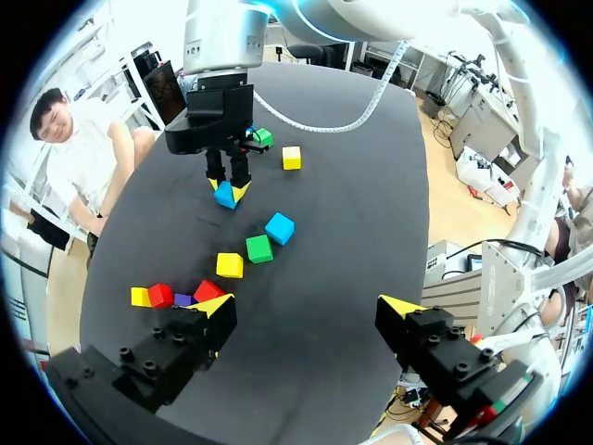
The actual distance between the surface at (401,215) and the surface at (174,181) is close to 44.5 cm.
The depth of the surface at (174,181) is 32.9 cm.
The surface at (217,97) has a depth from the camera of 15.9 cm.
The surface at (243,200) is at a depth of 31.5 cm.
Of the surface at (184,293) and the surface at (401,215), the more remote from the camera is the surface at (401,215).
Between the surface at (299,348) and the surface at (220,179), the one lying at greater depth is the surface at (220,179).
